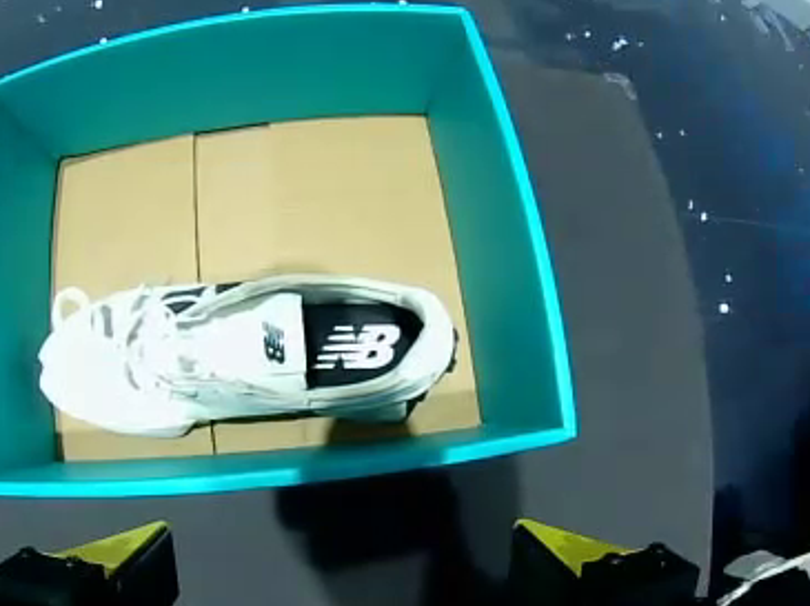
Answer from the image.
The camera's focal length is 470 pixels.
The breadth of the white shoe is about 8 centimeters.
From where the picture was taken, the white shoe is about 26 centimeters away.
